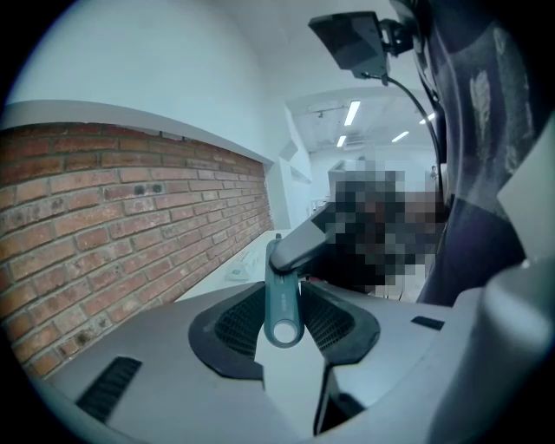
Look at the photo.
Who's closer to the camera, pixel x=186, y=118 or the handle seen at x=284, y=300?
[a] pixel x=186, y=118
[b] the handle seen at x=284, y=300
[b] the handle seen at x=284, y=300

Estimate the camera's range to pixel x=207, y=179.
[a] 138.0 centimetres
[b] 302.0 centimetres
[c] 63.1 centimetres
[c] 63.1 centimetres

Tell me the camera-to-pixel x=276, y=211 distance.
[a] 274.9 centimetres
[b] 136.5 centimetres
[b] 136.5 centimetres

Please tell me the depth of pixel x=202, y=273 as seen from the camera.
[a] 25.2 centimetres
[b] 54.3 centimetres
[b] 54.3 centimetres

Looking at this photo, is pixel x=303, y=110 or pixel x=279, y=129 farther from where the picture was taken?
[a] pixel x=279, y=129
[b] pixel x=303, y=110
[b] pixel x=303, y=110

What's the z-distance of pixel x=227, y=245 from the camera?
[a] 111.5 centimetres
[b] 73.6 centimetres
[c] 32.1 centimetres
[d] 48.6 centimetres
[b] 73.6 centimetres

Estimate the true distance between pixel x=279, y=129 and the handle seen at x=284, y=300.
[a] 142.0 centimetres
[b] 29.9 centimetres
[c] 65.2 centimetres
[a] 142.0 centimetres

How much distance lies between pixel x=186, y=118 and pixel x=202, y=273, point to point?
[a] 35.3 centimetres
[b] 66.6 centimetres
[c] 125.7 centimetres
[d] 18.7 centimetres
[b] 66.6 centimetres

